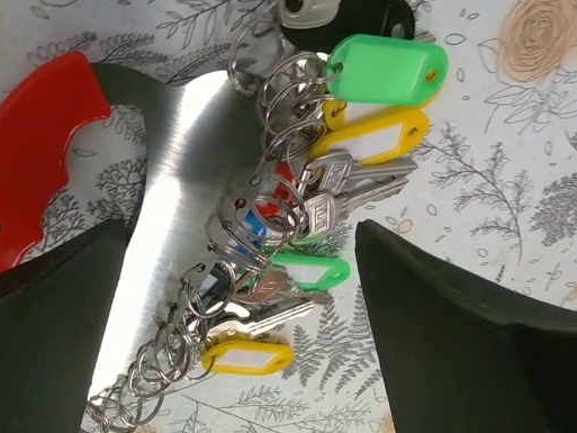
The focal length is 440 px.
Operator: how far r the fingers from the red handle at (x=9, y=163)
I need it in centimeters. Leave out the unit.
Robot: 7
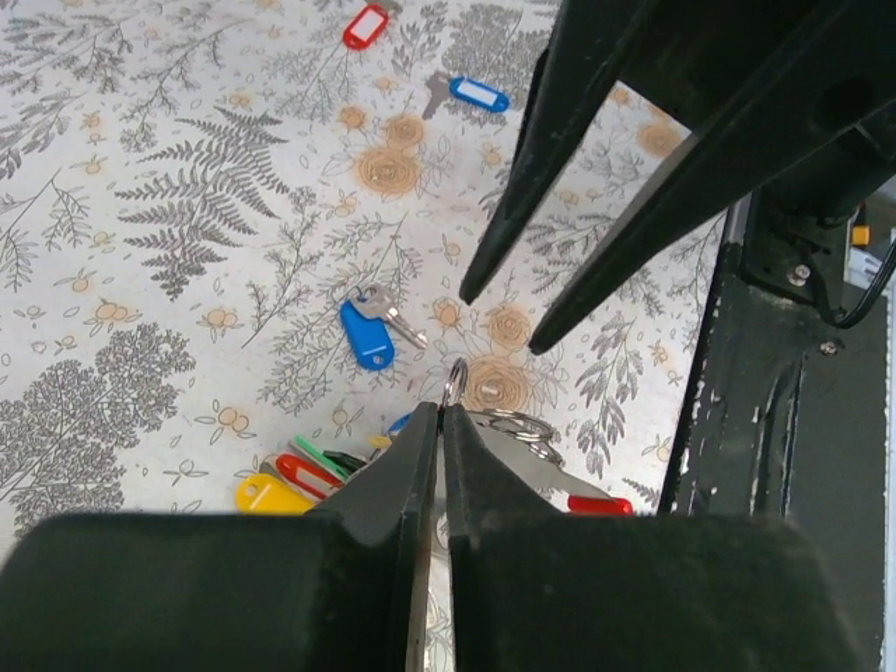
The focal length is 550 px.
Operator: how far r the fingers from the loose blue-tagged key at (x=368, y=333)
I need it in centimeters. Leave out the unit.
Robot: 17
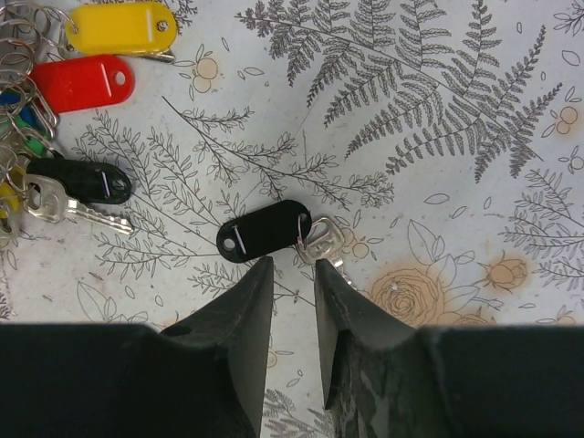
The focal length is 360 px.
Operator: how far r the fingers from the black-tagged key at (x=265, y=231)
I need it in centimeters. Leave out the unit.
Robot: 3
